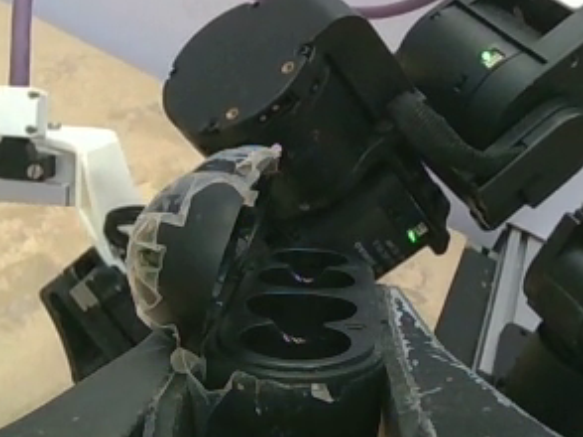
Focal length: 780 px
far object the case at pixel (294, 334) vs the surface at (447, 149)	the surface at (447, 149)
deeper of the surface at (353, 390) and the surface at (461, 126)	the surface at (461, 126)
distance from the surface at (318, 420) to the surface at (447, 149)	19 centimetres
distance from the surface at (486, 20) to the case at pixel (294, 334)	22 centimetres
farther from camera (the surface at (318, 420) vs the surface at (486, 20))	the surface at (486, 20)
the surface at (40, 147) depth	29 centimetres
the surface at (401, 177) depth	28 centimetres
